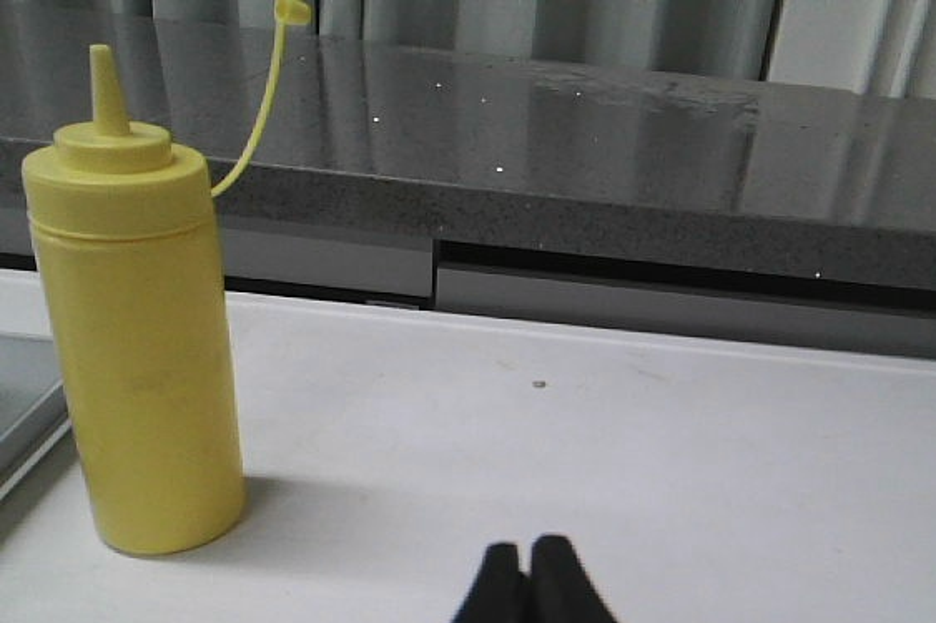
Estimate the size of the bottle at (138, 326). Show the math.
True size ≈ 20.0 cm
Edge pixels: (95, 45), (174, 550)
Apparent size = sqrt((174 - 95)^2 + (550 - 45)^2) = 511 px
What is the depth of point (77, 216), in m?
0.278
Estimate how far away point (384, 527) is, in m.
0.385
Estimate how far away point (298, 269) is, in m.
0.594
